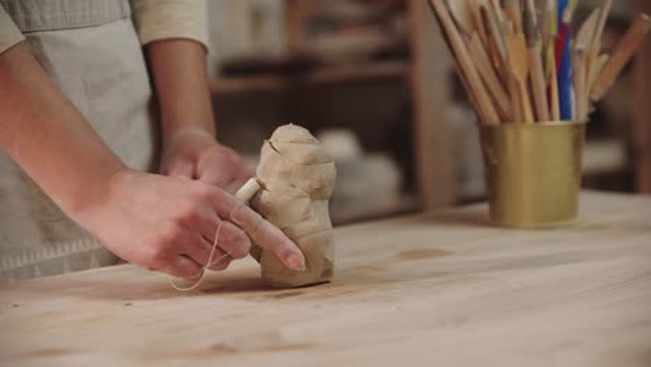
The camera is separated from the gold metal container by 1.49 metres.
The wooden tool handle @ x=490, y=77 is at a depth of 1.51 metres.
The camera is separated from the point at x=31, y=228 by 1.45 metres.
Along the camera's viewing axis, the point at x=551, y=132 is 1.49 metres out.
The photo places the point at x=493, y=98 at a depth of 1.52 metres.
Relative to the camera, the point at x=139, y=200 sits at a depth of 1.23 metres.
A straight line from the wooden tool handle @ x=490, y=77 to the gold metal container @ x=533, y=173 would be 0.12 metres long.
